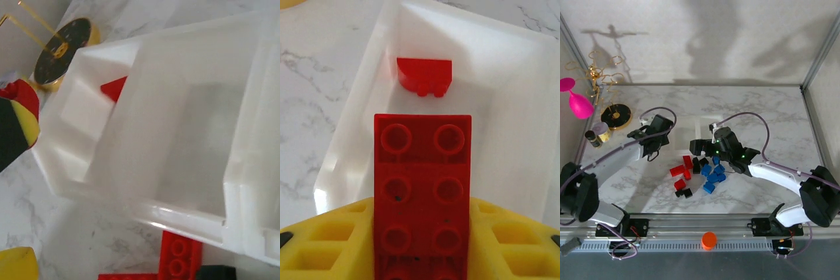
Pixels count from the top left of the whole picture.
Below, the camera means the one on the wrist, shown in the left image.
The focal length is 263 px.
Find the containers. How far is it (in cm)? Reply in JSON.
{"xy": [244, 220], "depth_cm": 17.1}
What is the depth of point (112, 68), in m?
0.326
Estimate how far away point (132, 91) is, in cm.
24.2
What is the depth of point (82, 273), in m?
0.294
